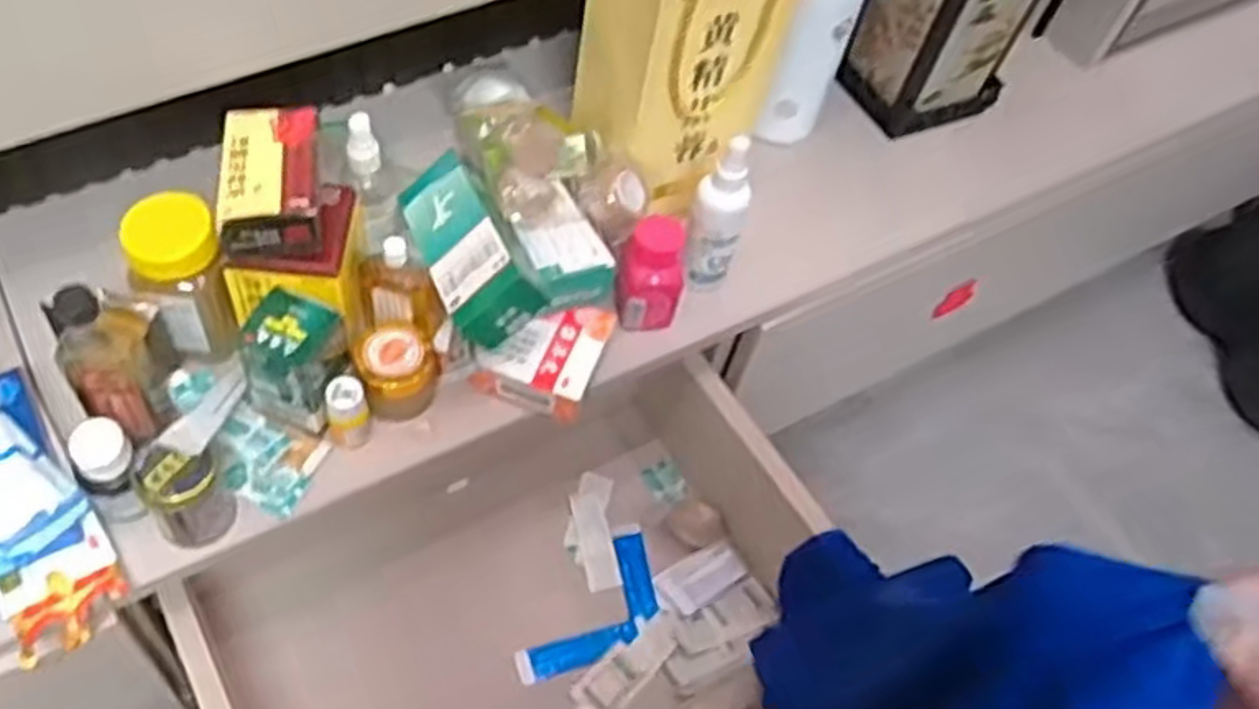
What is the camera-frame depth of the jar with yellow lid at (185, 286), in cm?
66.0
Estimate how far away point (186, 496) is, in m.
0.599
